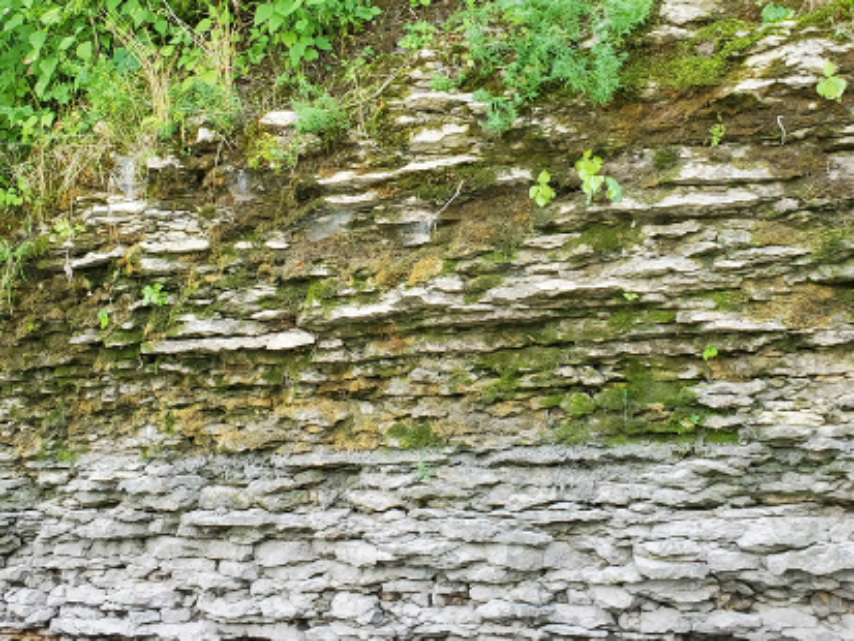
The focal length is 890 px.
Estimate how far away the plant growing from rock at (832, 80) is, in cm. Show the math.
Edge pixels: (835, 64), (823, 98)
Actual size: about 15.3 cm
Apparent size = sqrt((835 - 823)^2 + (98 - 64)^2) = 36 px
Distance = focal length * actual size / apparent size = 890 * 15.3 / 36 = 378.2 cm
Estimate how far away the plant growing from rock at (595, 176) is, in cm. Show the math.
Edge pixels: (583, 154), (619, 202)
Actual size: about 28.0 cm
Apparent size = sqrt((619 - 583)^2 + (202 - 154)^2) = 60 px
Distance = focal length * actual size / apparent size = 890 * 28.0 / 60 = 415.3 cm
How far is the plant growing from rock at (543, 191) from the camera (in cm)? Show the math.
Edge pixels: (542, 169), (542, 208)
Actual size: about 18.5 cm
Apparent size = 208 - 169 = 39 px
Distance = focal length * actual size / apparent size = 890 * 18.5 / 39 = 422.2 cm
